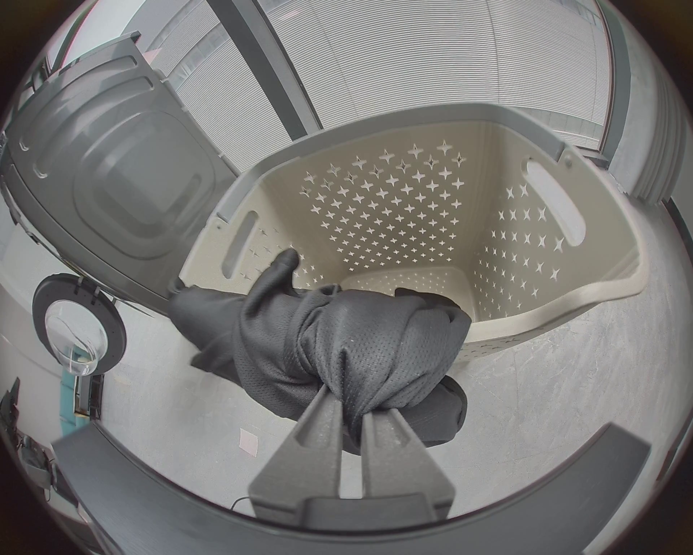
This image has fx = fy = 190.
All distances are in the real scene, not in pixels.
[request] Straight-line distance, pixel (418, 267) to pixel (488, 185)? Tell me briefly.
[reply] I'd say 9.5 inches.
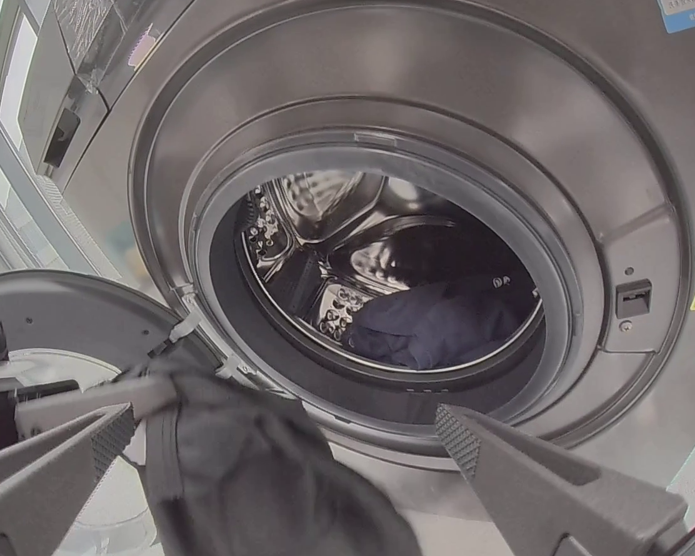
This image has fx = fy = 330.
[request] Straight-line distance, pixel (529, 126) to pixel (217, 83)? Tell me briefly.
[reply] I'd say 6.5 inches.
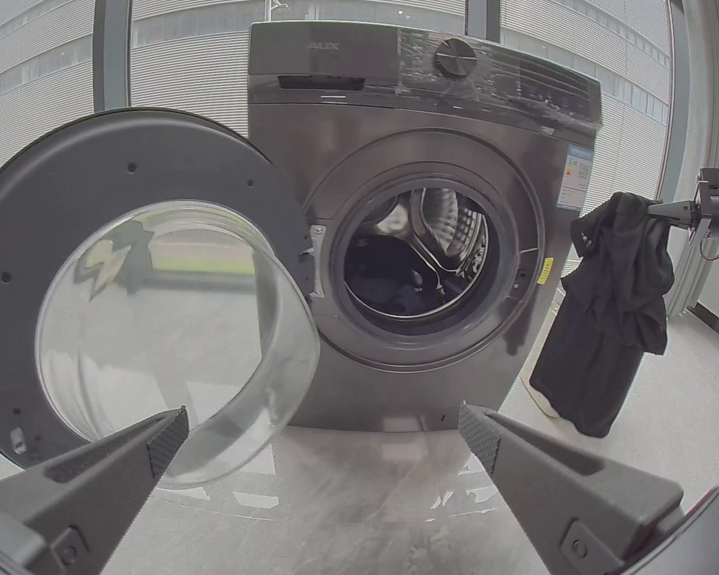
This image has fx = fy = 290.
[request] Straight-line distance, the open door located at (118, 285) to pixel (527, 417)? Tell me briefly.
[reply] I'd say 39.0 inches.
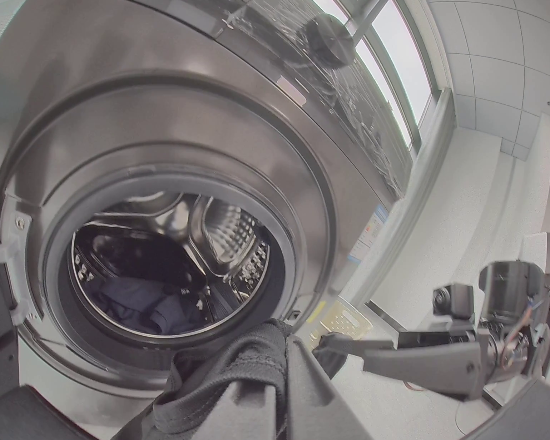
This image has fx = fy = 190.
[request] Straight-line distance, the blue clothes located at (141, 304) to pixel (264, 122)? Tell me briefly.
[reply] I'd say 15.3 inches.
